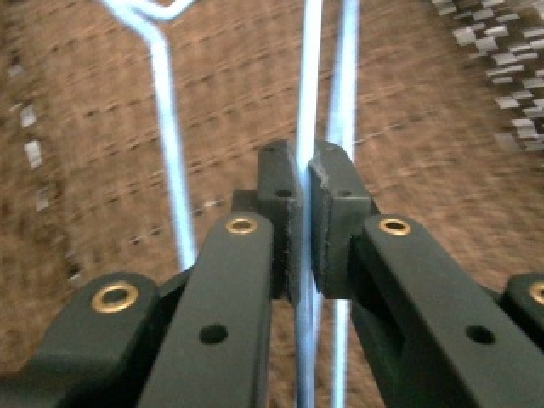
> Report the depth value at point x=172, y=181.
189 mm.
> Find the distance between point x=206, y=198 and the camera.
189 mm.
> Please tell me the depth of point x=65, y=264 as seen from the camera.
178 mm.
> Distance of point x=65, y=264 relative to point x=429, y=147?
197 mm.
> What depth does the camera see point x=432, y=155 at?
200 mm.
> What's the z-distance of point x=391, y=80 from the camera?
212 mm.
